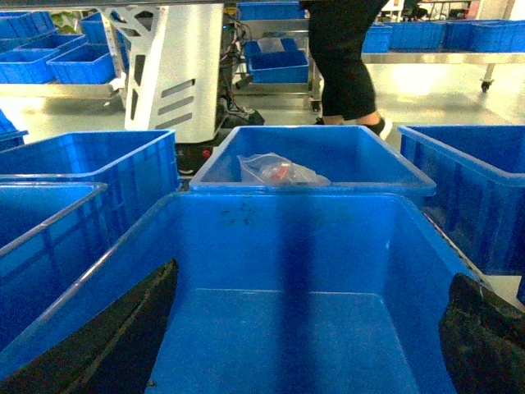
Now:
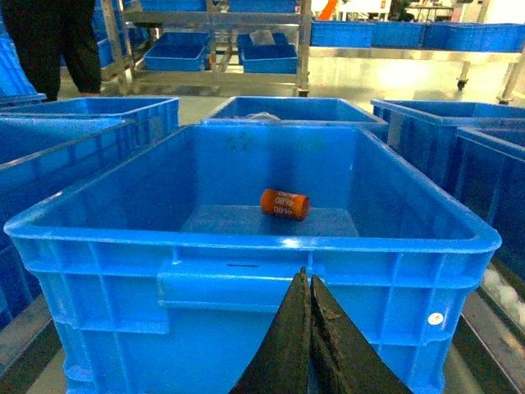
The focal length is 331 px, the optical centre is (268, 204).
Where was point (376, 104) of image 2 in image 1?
[405, 133]
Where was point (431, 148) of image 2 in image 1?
[489, 207]
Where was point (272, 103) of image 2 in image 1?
[283, 132]
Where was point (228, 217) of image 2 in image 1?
[227, 311]
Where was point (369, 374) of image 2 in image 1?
on the gripper
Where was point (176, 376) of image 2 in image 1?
out of view
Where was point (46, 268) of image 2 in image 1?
out of view
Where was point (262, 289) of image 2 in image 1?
out of view
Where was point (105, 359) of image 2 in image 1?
out of view
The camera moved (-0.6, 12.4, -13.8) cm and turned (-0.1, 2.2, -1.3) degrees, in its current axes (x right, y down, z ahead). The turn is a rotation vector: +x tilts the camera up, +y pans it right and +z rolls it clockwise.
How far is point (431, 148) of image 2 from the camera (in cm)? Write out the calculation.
Same point in image 1: (489, 207)
Lens distortion: small
With the camera's turn undone = (489, 207) rotated by (0.1, -2.2, 1.3) degrees = (471, 211)
Shift in y = 211 - 148 = 63 px
Pixels from centre = 211 - 204 = 7 px
Depth = (focal length * move down - pixels from centre * move ahead) / shift = (331 * 12.4 - 7 * (-13.8)) / 63 = (4104.4 - (-96.6)) / 63 = 4201 / 63 = 66.7 cm
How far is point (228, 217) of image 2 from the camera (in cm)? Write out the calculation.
Same point in image 1: (227, 311)
Lens distortion: small
With the camera's turn undone = (227, 311) rotated by (0.1, -2.2, 1.3) degrees = (212, 310)
Shift in y = 310 - 217 = 93 px
Pixels from centre = 310 - 204 = 106 px
Depth = (focal length * move down - pixels from centre * move ahead) / shift = (331 * 12.4 - 106 * (-13.8)) / 93 = (4104.4 - (-1462.8)) / 93 = 5567.2 / 93 = 59.9 cm
